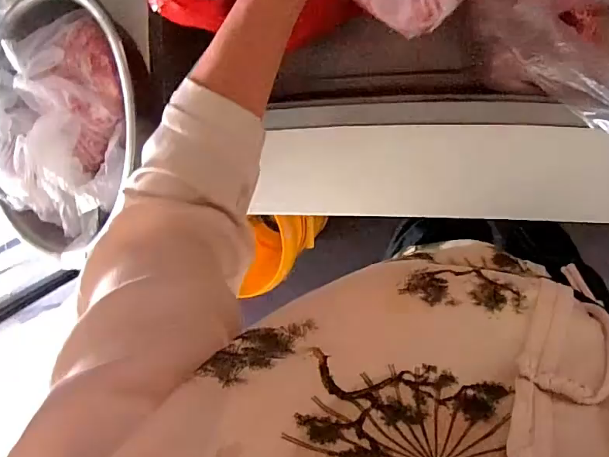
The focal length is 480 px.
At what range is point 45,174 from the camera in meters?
0.538

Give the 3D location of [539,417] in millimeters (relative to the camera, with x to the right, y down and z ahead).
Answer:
(108, 90, 192)

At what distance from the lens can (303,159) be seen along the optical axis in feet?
3.474

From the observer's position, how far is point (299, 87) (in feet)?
1.994

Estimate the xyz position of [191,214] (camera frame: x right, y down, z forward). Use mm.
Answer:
(-79, -10, 325)

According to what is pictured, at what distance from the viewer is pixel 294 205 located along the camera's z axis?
1.059 meters

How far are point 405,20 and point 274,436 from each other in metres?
0.360

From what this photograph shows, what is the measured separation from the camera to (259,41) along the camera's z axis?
0.301 meters

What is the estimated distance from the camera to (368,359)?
0.709ft

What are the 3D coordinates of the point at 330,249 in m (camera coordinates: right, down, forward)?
(0.070, 0.057, 1.267)

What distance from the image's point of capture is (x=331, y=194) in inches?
41.05

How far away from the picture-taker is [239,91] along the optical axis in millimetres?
318

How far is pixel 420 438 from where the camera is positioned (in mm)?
184
